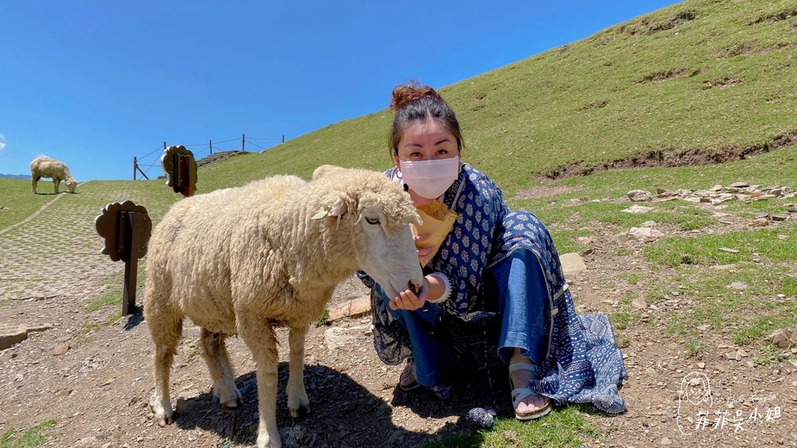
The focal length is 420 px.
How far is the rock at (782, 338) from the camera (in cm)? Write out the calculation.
Edges: (770, 338), (791, 338)
Physical span ≈ 14.3 cm
Apparent span = 791 - 770 = 21 px
Distance from the camera = focal length * physical span / apparent span = 420 * 14.3 / 21 = 286.0 cm
